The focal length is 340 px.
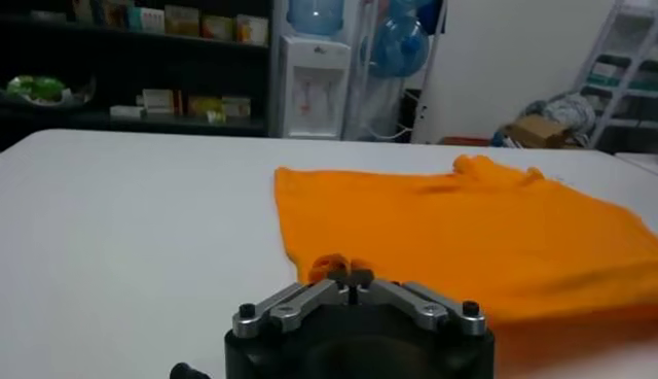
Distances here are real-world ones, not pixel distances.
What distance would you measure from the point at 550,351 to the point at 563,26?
8.166ft

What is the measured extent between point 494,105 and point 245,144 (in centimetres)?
212.3

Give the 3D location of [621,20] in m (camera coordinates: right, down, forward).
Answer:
(1.815, -1.083, 2.093)

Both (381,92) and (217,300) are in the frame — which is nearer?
(217,300)

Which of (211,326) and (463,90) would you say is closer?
(211,326)

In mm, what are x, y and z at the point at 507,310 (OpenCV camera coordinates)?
(159, 103, 301)

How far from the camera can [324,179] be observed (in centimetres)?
51.4

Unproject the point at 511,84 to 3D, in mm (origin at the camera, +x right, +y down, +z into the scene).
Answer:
(1189, -716, 2198)

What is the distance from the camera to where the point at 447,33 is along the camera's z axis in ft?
6.400

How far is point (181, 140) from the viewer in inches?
23.07

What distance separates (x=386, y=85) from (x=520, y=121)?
0.964 meters

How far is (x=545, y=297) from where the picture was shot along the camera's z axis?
0.323 meters

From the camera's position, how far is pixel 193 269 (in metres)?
0.325

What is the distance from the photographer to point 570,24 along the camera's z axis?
2080 mm

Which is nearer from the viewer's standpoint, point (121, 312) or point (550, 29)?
point (121, 312)

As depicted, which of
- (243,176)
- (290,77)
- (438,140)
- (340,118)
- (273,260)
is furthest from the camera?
(438,140)

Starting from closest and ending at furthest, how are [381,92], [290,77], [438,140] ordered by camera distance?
[290,77] < [381,92] < [438,140]

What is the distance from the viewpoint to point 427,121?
7.190 feet

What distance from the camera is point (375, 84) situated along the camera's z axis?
2001 millimetres

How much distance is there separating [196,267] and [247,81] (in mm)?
1652

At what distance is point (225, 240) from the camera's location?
14.44 inches

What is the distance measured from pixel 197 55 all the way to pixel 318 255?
167.6 centimetres

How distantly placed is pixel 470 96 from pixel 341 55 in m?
1.076
